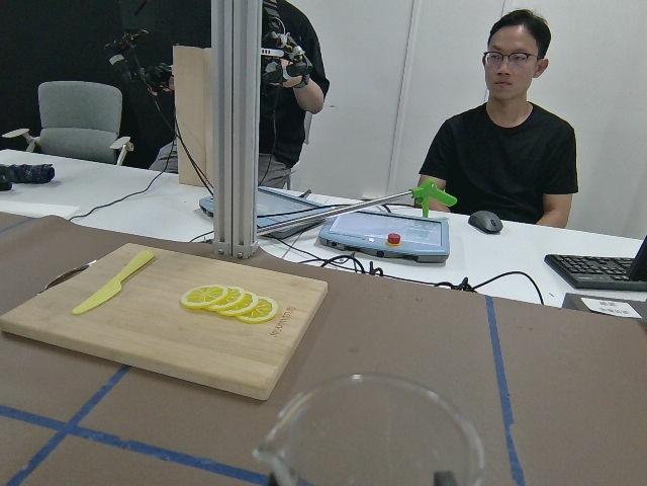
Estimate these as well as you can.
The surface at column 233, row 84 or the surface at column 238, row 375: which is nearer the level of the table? the surface at column 238, row 375
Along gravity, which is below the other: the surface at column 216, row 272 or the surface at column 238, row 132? the surface at column 216, row 272
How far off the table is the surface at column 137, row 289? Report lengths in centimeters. 1.6cm
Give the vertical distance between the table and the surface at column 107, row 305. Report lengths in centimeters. 1.7cm
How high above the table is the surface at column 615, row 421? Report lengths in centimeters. 0.0cm
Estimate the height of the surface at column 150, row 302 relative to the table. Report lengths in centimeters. 1.7cm
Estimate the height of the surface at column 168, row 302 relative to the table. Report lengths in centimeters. 1.7cm
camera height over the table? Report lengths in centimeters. 34.4cm
